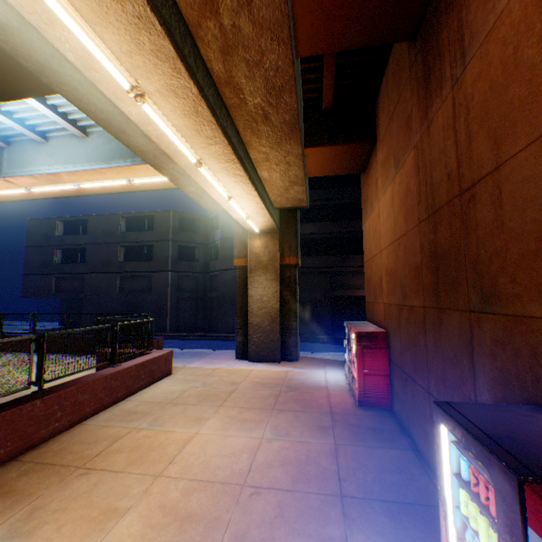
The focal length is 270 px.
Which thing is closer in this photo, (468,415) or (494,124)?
(468,415)

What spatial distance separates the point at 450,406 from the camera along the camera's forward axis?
93.0 inches

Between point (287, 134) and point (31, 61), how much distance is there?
471 centimetres

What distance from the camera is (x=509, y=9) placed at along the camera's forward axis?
8.51ft

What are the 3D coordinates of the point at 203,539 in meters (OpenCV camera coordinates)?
(-0.84, 3.34, 3.37)

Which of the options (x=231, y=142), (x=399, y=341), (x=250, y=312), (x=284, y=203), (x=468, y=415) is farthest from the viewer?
(x=250, y=312)

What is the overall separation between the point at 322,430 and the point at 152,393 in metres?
5.50

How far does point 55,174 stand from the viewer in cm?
1024

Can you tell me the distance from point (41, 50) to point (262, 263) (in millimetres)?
9812

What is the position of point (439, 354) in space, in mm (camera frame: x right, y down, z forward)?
(2645, 1306, 4242)

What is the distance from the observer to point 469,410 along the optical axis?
229 centimetres

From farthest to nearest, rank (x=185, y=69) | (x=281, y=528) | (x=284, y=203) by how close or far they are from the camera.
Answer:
(x=284, y=203) → (x=185, y=69) → (x=281, y=528)

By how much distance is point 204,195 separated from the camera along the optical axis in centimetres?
1015

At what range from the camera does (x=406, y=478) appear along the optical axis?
4.46 metres

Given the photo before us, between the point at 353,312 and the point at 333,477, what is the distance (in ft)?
74.3

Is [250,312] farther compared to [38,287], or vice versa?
[38,287]

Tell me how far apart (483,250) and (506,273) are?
44 centimetres

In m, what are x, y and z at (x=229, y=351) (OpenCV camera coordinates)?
(-2.50, 4.77, 16.16)

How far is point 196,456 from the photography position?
5121 millimetres

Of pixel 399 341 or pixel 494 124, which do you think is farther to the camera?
pixel 399 341

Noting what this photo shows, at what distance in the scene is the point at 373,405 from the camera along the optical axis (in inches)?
290

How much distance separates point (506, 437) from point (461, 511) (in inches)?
38.8

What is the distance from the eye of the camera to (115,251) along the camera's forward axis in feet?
89.2
